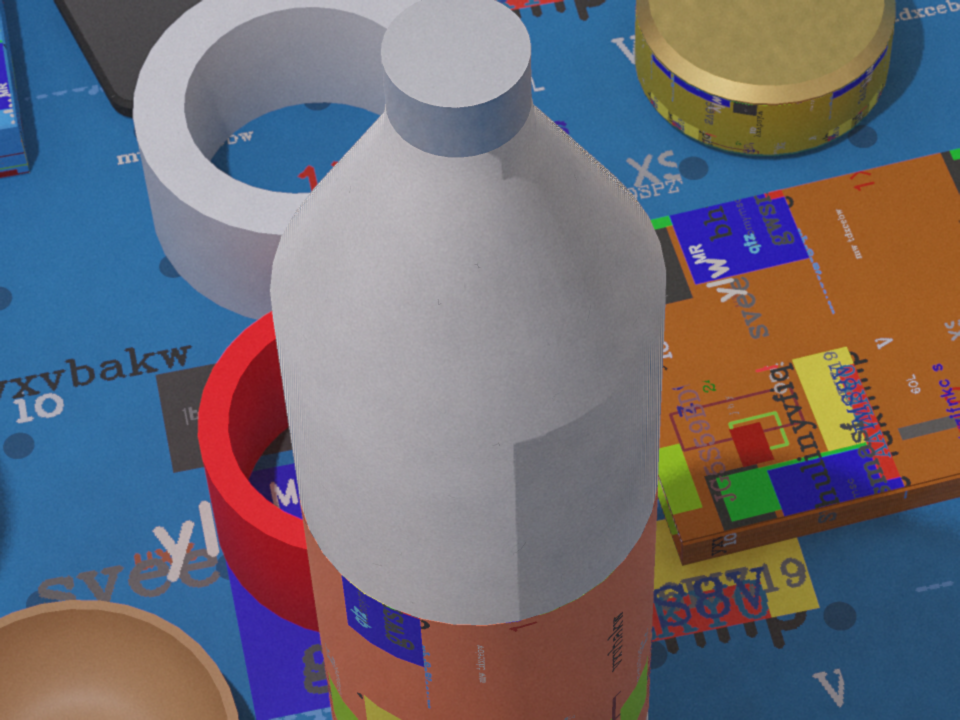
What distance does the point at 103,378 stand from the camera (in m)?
0.919

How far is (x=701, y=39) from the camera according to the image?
94.6 centimetres

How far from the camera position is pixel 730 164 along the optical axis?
0.961 m

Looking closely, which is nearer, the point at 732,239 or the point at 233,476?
the point at 233,476

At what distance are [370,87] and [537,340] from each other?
14.34 inches

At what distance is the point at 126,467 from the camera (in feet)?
2.954

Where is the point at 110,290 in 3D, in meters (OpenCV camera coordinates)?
(-0.119, -0.022, 0.939)

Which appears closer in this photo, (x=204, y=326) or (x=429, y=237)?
(x=429, y=237)

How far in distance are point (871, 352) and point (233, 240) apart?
199mm

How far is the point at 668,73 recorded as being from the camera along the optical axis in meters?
0.946

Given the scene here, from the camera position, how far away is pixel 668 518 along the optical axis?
0.883 m

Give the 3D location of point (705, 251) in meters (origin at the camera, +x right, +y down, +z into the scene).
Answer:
(0.071, -0.034, 0.925)

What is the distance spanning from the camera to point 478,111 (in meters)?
0.578

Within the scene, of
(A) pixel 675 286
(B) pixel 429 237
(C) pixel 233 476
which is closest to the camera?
(B) pixel 429 237

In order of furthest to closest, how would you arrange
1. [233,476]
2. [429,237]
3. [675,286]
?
1. [675,286]
2. [233,476]
3. [429,237]

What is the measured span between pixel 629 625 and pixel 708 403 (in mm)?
175

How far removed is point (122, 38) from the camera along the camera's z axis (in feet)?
3.242

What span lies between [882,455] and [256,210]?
20.4 cm

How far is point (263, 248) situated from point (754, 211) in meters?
0.159

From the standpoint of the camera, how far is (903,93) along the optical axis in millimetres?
976

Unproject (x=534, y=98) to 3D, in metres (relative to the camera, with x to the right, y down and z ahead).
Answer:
(0.018, -0.088, 0.979)

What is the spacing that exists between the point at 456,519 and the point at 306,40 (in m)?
0.339

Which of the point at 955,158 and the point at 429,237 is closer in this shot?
the point at 429,237
